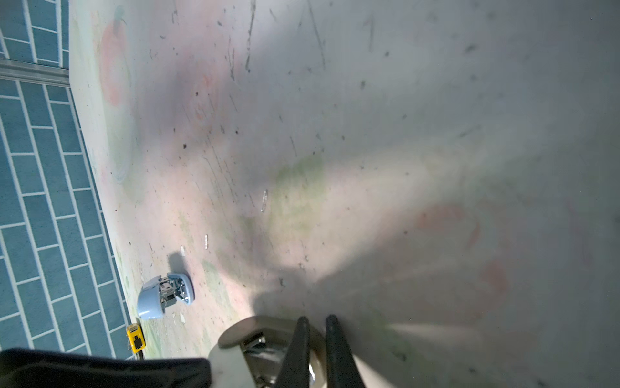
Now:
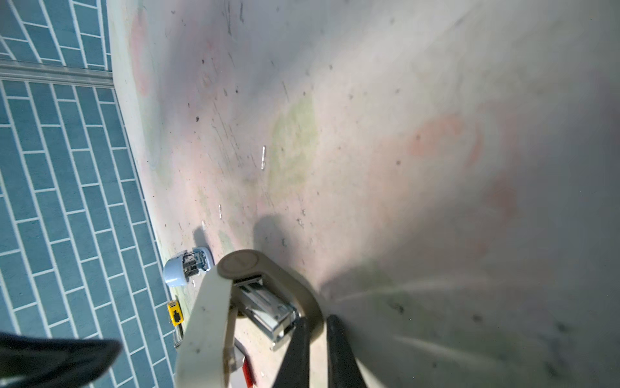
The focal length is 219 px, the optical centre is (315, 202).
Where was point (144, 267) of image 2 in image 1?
[98, 286]
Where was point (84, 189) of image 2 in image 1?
[25, 199]
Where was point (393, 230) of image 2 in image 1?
[398, 288]
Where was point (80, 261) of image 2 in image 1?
[16, 283]
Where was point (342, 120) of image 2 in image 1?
[352, 185]
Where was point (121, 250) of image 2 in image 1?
[70, 269]
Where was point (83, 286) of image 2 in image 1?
[19, 313]
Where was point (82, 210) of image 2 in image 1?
[21, 224]
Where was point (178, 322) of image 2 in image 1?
[139, 349]
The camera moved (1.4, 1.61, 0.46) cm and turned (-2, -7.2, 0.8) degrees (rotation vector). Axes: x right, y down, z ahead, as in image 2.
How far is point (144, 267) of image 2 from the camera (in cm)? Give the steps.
Match in image 1: (98, 286)
Lens distortion: small, but non-square pixels can throw off triangulation
Estimated depth ≈ 67.4 cm
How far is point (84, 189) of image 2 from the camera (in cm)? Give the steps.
Match in image 1: (25, 199)
Lens distortion: small
With the camera's turn undone = (25, 199) rotated by (2, 7.2, -0.8) degrees = (90, 196)
Parallax in y = 196 - 189 = 7 px, too small to triangulate
Estimated depth ≈ 60.6 cm
